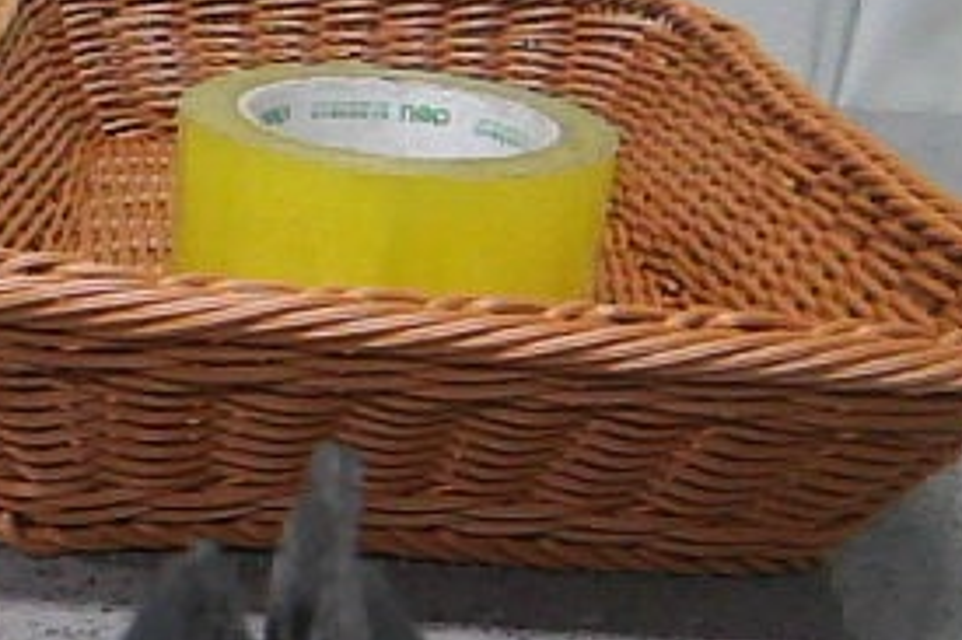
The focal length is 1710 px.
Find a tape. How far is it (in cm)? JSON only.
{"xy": [348, 176], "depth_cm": 38.5}
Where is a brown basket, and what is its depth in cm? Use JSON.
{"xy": [809, 326], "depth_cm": 30.3}
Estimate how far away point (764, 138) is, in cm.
47.6
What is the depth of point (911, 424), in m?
0.307
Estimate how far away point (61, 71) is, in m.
0.579
